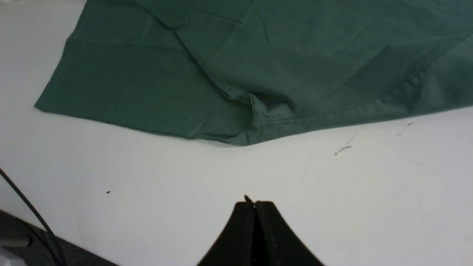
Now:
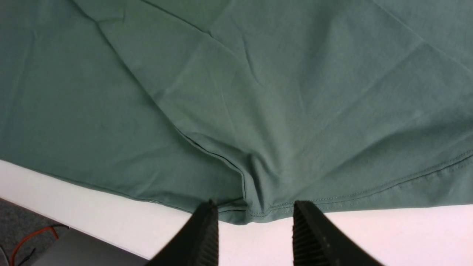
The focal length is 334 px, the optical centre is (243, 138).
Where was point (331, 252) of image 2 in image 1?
on the gripper
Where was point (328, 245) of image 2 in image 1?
on the gripper
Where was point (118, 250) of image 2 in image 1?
out of view
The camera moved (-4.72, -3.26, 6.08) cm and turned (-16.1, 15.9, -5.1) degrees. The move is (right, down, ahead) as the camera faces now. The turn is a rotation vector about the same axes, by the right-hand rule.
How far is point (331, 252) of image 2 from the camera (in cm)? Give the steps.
Match in image 1: it moves with the camera, so can't triangulate
Depth by eye ≈ 8.1 cm
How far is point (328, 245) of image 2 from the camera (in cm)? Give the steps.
Match in image 1: it moves with the camera, so can't triangulate
Depth by eye ≈ 8.4 cm
